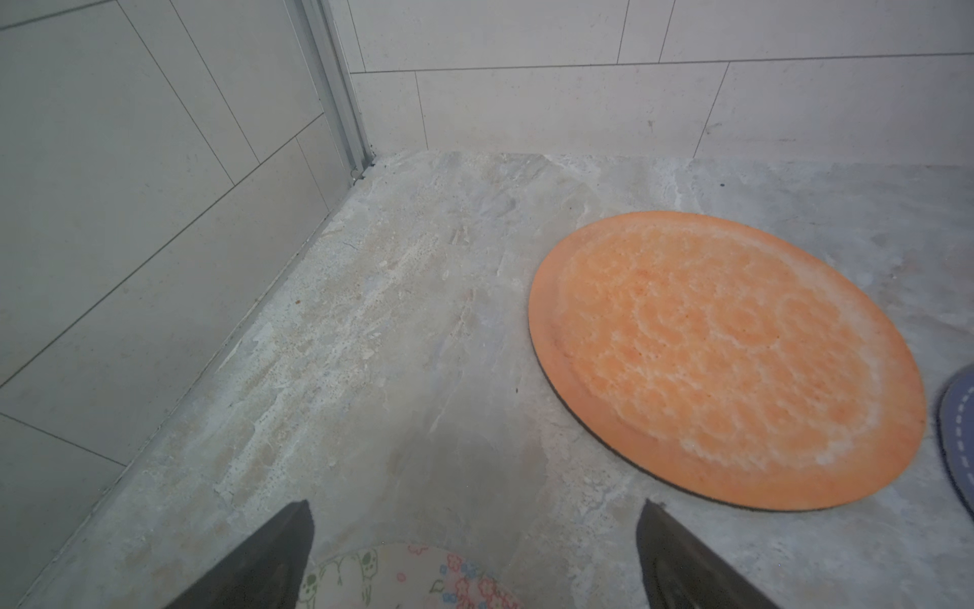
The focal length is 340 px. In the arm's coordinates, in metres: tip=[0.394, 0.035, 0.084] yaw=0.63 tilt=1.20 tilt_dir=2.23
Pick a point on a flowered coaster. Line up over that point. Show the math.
Flowered coaster: at (406, 577)
Where the gripper would land: (492, 556)
Offset right in the picture ≈ -0.038 m
Offset up in the picture ≈ -0.007 m
Picture right, in the arm's axes = (cos(yaw), sin(yaw)) = (cos(0.63), sin(0.63)) = (0.808, 0.589)
Picture up, in the arm's axes = (-sin(yaw), cos(yaw)) = (-0.589, 0.808)
Move = offset right * picture right + offset up * picture up = -0.038 * (0.808, 0.589) + (-0.007) * (-0.589, 0.808) = (-0.027, -0.028) m
New position = tip + move = (0.394, 0.035) + (-0.027, -0.028) = (0.367, 0.007) m
Length of the move = sqrt((-0.027)^2 + (-0.028)^2) = 0.039 m
Lined up to begin with (within 0.02 m)? 0.039 >= 0.02, so no
